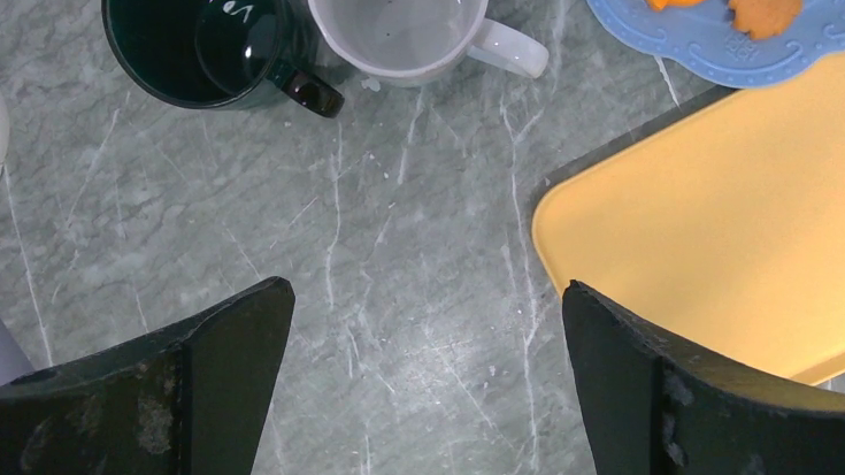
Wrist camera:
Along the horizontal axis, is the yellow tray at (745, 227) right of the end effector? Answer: Yes.
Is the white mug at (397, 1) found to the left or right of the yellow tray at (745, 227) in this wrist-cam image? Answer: Left.
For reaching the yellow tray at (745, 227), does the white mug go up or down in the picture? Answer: Down.
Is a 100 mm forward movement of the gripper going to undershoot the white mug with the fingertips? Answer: Yes.
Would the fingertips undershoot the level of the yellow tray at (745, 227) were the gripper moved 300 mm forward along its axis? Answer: No.
